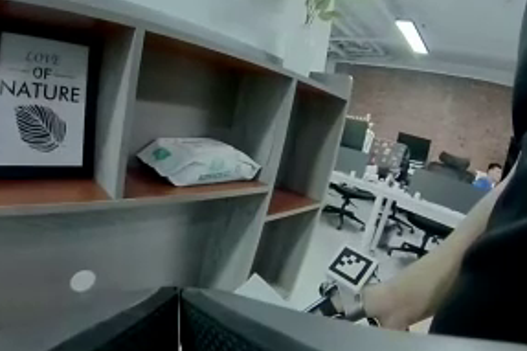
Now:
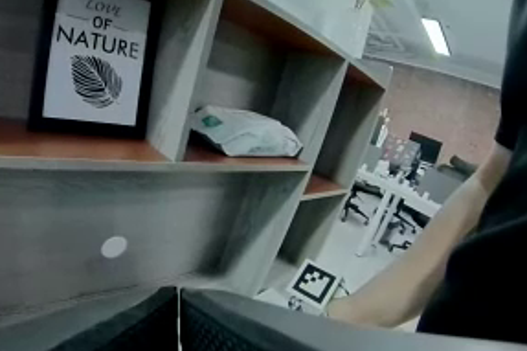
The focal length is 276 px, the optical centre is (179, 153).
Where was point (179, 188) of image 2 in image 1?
[141, 219]
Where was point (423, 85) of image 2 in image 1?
[405, 86]
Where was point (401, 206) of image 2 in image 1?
[395, 208]
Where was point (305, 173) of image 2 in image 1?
[266, 194]
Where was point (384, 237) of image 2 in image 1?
[382, 241]
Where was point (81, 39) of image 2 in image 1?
[23, 90]
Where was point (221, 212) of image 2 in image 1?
[189, 237]
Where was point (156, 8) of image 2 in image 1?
[95, 52]
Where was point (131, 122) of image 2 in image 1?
[78, 162]
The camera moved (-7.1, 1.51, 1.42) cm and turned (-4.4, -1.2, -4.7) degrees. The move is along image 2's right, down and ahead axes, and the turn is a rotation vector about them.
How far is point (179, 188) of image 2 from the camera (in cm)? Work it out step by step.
In image 1: (141, 219)
Lens distortion: small
Corrected for the turn = (141, 219) rotated by (4.4, 1.2, 4.7) degrees = (143, 194)
Parallax in x = 143 − 179 = -36 px
Pixels from centre = 143 − 179 = -36 px
Depth = (focal length × move right − pixels from centre × move ahead) / parallax = (276 × (-7.1) − (-36) × 1.42) / (-36) = (-1959.6 − (-51.12)) / (-36) = -1908.48 / (-36) = 53.0 cm
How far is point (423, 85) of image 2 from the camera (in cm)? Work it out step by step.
In image 1: (405, 86)
Lens distortion: too large to triangulate
Depth ≈ 365.9 cm
